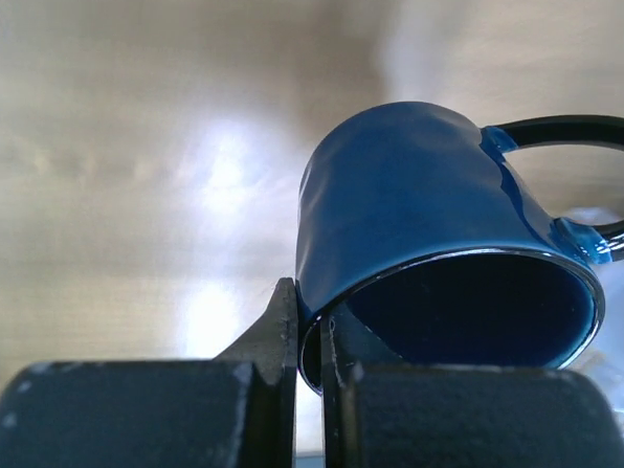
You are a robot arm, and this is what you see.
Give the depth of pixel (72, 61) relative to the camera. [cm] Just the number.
18.1
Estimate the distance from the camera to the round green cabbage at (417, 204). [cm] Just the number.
No round green cabbage in view
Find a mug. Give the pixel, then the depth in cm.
(419, 216), 10.2 centimeters
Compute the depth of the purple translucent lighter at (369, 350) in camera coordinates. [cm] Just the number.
No purple translucent lighter in this image
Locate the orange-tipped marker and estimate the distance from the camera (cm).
No orange-tipped marker visible
